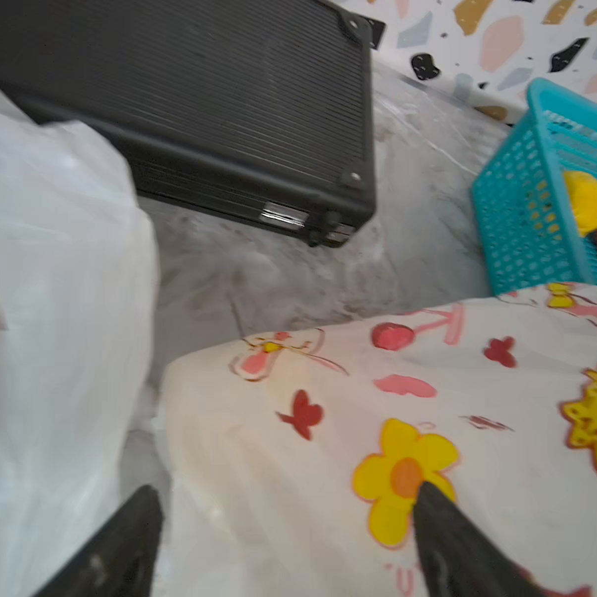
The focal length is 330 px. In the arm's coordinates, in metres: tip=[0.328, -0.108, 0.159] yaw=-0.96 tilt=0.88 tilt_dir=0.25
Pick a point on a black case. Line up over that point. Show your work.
Black case: at (225, 90)
Spot straight below the gripper: (224, 472)
Gap right in the image: about -0.015 m
Gap up in the image: about 0.223 m
Image right, in the arm's axes = (cos(yaw), sin(yaw)) = (cos(-0.96), sin(-0.96)) = (0.574, -0.819)
Image up, in the arm's axes = (-sin(yaw), cos(yaw)) = (0.819, 0.574)
Move = gap right * image right + gap up * image up = -0.015 * (0.574, -0.819) + 0.223 * (0.819, 0.574) = (0.174, 0.140) m
New position = tip + move = (0.328, -0.108) + (0.174, 0.140) = (0.502, 0.032) m
Length of the move = sqrt(0.174^2 + 0.140^2) = 0.223 m
Lined up to begin with (within 0.02 m)? 0.223 >= 0.02, so no
